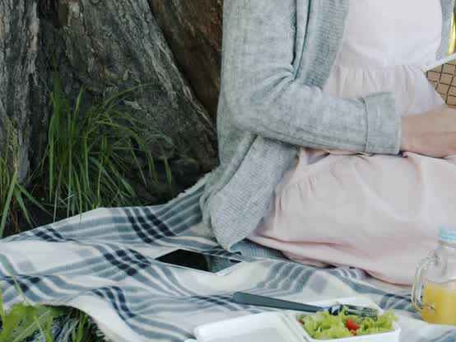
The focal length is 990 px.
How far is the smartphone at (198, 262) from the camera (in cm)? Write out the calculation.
Edge pixels: (157, 259), (239, 261)
Actual size across the view ≈ 22.0 cm
Size in the image = sqrt((239 - 157)^2 + (261 - 259)^2) = 82 px
Depth = focal length * actual size / size in the image = 990 * 22.0 / 82 = 265.6 cm
